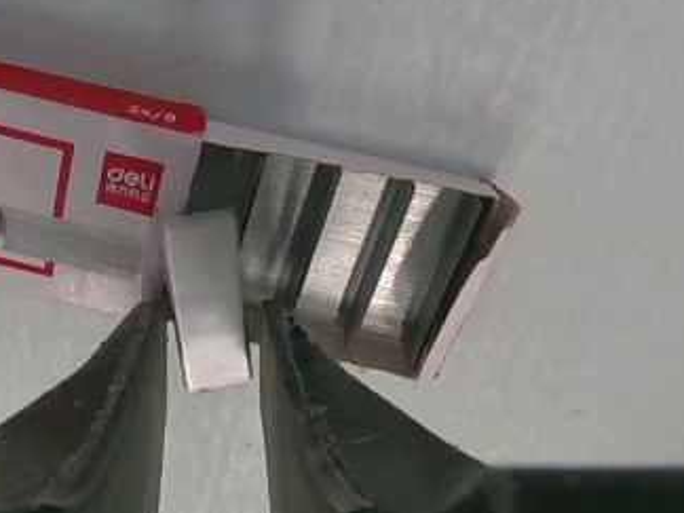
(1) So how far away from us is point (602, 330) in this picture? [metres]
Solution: Its depth is about 0.168 m.
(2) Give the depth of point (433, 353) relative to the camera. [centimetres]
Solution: Maybe 15.6 cm.
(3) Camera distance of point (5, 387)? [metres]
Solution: I'd estimate 0.167 m.
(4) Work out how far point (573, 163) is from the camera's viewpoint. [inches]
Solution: Around 5.9 in.
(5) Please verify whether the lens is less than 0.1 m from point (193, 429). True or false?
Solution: False
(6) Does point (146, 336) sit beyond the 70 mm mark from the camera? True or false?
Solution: True
